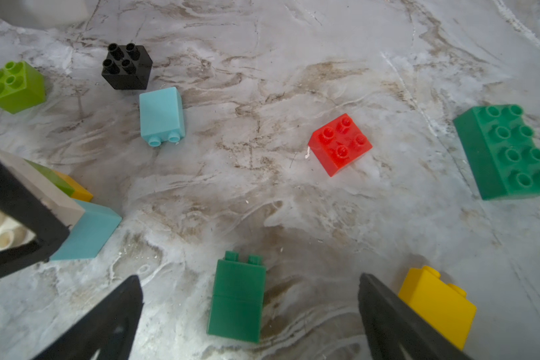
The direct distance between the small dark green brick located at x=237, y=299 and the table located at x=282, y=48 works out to 8.0 in.
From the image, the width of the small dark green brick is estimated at 1.2 in.
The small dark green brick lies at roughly 5.4 in from the camera.
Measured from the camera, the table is 8.6 in away.
